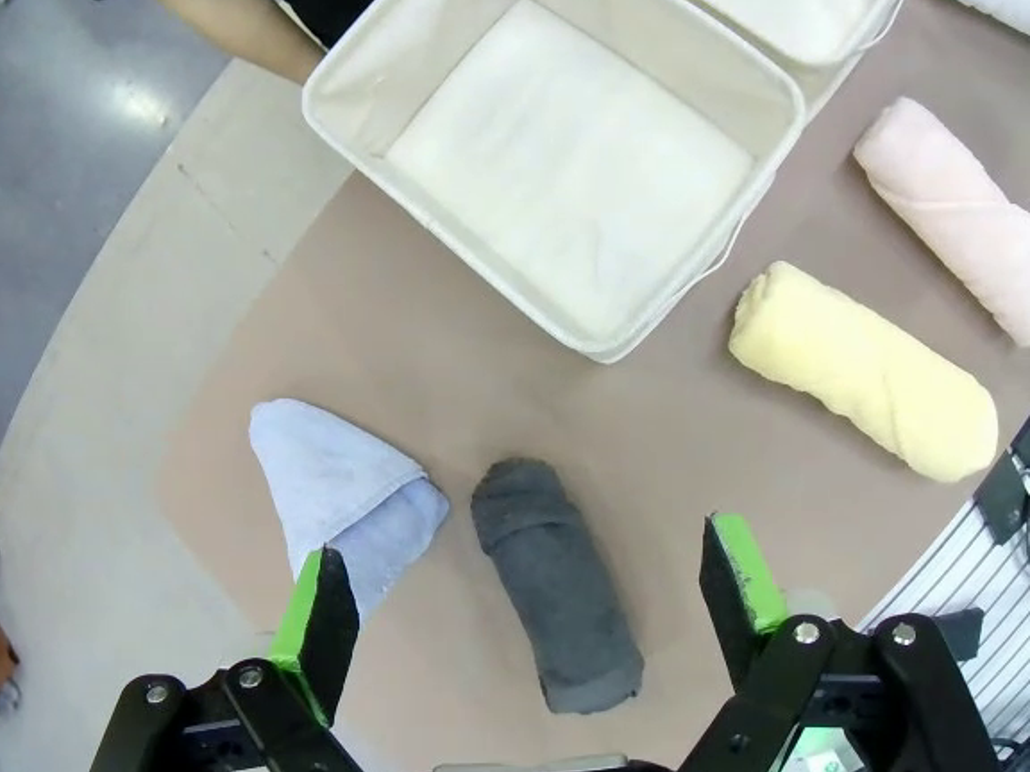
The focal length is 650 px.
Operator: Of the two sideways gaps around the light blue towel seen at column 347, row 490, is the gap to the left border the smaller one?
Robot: yes
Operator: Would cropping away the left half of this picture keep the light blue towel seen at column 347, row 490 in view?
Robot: no
